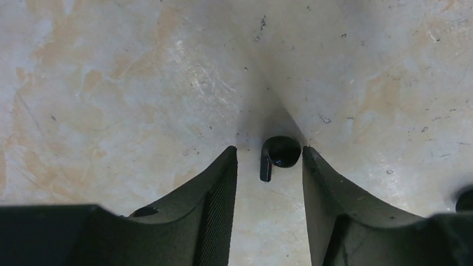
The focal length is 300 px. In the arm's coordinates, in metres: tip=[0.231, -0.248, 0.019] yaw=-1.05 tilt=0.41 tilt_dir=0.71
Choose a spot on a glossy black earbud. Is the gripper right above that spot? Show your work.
Glossy black earbud: pixel (280, 152)
Where the gripper would land: (270, 154)
Offset right in the picture ≈ 0.004 m
Offset up in the picture ≈ 0.001 m
Picture right, in the arm's axes = (cos(yaw), sin(yaw)) = (cos(-1.05), sin(-1.05)) = (0.498, -0.867)
Picture up, in the arm's axes = (-sin(yaw), cos(yaw)) = (0.867, 0.498)
Move = offset right × picture right + offset up × picture up = 0.004 × (0.498, -0.867) + 0.001 × (0.867, 0.498) = (0.003, -0.003) m
Target = tip + move = (0.231, -0.248) + (0.003, -0.003) = (0.234, -0.251) m
Length of the move = √(0.003² + (-0.003)²) = 0.004 m
Lined up (within 0.02 m)? 0.004 < 0.02, so yes
